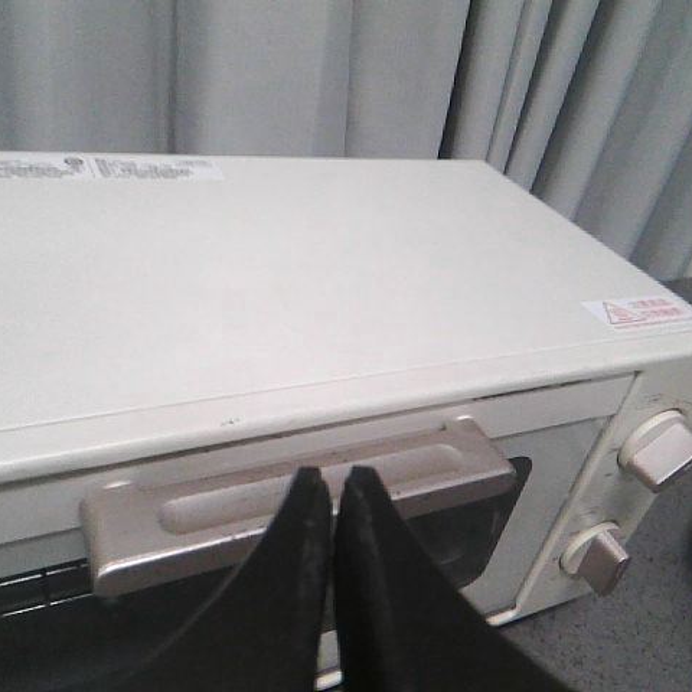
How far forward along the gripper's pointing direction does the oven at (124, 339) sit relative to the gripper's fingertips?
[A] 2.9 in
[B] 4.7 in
[B]
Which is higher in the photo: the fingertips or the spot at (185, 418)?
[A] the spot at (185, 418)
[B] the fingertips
[A]
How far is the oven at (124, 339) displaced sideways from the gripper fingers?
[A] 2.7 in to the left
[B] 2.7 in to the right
[A]
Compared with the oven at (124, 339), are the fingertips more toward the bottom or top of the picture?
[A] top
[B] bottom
[B]
